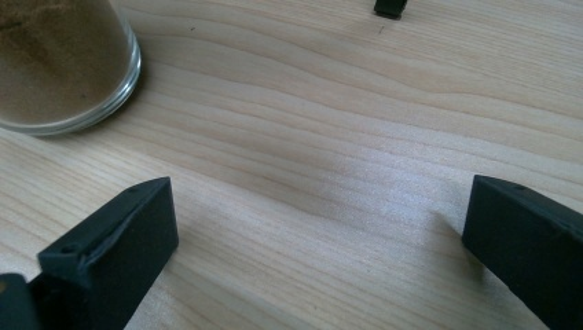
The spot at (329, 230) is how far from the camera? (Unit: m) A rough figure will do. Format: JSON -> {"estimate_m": 0.13}
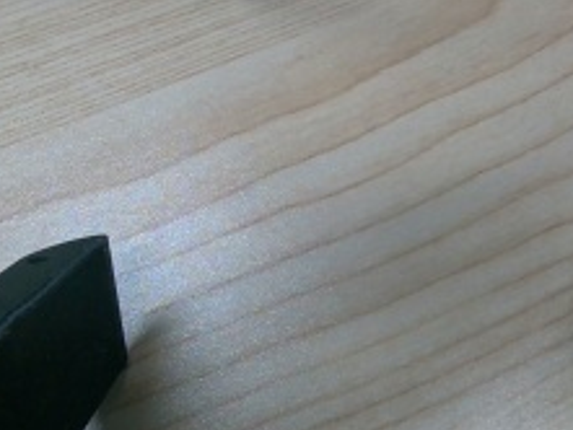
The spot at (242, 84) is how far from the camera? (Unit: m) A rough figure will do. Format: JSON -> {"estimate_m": 0.17}
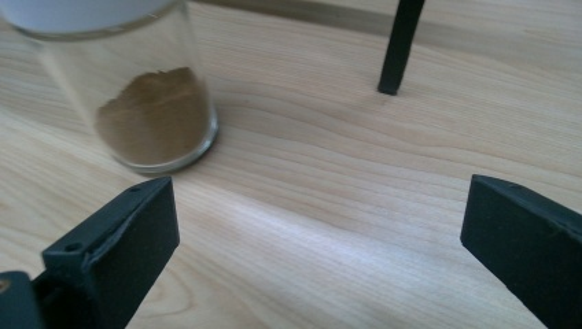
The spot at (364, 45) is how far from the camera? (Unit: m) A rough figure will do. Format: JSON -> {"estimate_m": 0.30}
